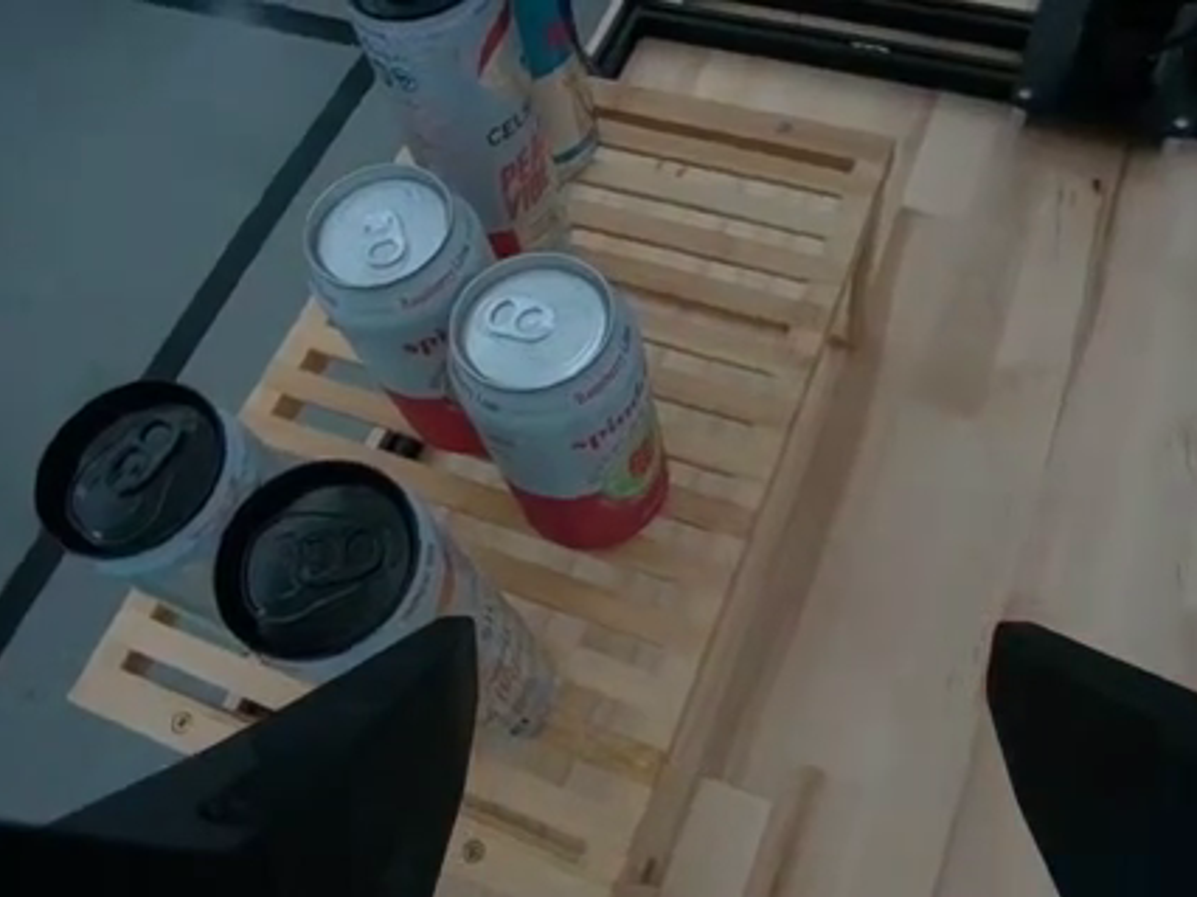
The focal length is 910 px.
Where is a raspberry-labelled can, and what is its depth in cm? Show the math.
Location: (394, 240)
Edge pixels: (391, 396), (401, 166)
Size in pixels = sqrt((401 - 391)^2 + (396 - 166)^2) = 230 px
True size: about 8.6 cm
Depth = focal length * true size / size in pixels = 910 * 8.6 / 230 = 34.0 cm
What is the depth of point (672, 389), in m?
0.416
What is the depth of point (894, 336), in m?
0.608
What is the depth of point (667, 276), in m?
0.440
